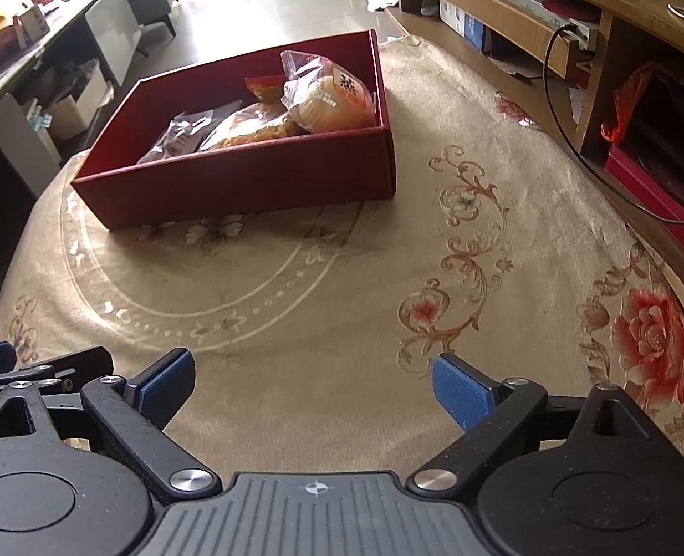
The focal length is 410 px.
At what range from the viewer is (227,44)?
4.307 feet

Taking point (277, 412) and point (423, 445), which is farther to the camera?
point (277, 412)

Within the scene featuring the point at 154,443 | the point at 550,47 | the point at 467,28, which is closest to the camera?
the point at 154,443

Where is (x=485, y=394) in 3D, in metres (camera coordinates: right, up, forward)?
(0.036, -0.029, 0.096)

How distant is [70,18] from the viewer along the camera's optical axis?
737 mm

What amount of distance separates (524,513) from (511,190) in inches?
12.02

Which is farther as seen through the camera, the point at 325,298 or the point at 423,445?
the point at 325,298

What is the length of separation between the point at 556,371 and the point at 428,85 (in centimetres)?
32.3

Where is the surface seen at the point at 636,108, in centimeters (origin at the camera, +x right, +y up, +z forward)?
(39.8, 21.9, 41.4)

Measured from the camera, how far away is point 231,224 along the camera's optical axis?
33.9 cm

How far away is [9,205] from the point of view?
52.2 cm

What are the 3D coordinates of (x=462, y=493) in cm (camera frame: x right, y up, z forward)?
(1.9, -3.4, 5.7)

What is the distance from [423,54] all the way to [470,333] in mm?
368

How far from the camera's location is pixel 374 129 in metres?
0.27

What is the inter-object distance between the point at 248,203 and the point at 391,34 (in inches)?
42.76

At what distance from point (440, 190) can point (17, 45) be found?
1.04 metres

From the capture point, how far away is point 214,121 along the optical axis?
1.292 feet

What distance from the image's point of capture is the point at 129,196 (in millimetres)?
322

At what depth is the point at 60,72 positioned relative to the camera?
0.82 m

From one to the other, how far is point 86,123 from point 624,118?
108.1cm

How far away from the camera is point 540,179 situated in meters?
0.31

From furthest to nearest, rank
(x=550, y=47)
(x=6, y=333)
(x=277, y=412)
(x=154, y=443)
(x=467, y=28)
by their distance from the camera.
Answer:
(x=467, y=28) > (x=550, y=47) > (x=6, y=333) > (x=277, y=412) > (x=154, y=443)

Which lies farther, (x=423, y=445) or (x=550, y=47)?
(x=550, y=47)
